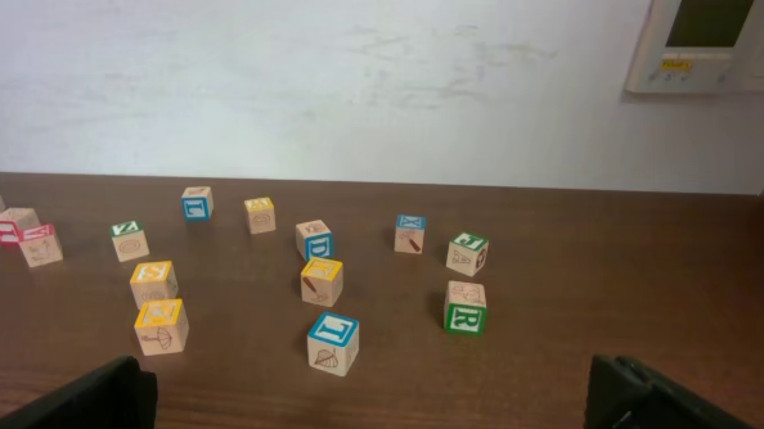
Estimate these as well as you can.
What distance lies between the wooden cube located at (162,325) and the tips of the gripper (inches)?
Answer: 10.4 in.
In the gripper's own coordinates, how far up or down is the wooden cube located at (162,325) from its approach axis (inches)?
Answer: Down 4.9 in.
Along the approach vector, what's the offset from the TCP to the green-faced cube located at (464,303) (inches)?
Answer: 8.4 in.
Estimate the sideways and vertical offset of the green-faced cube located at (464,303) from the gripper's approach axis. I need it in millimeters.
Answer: Right 93 mm, down 124 mm.
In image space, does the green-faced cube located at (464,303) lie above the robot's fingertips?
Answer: Yes.
